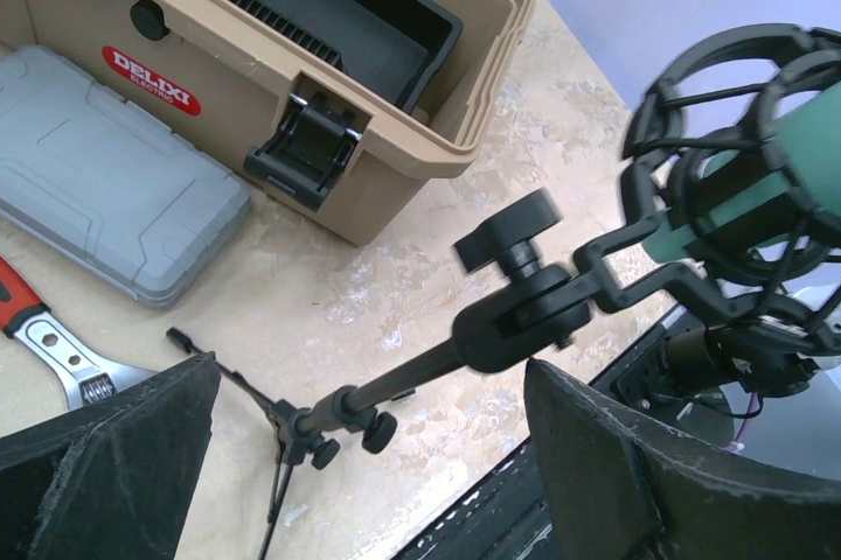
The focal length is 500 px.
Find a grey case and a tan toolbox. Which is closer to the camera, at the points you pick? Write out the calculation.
Grey case: at (32, 137), depth: about 34.0 cm
Tan toolbox: at (396, 145), depth: about 30.2 cm
Compare the depths: 30.2 < 34.0
Closer to the camera: tan toolbox
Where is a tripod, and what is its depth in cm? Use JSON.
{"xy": [527, 317], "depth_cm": 13.2}
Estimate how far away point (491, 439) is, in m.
0.448
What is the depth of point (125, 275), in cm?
33.6
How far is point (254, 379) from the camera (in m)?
0.385
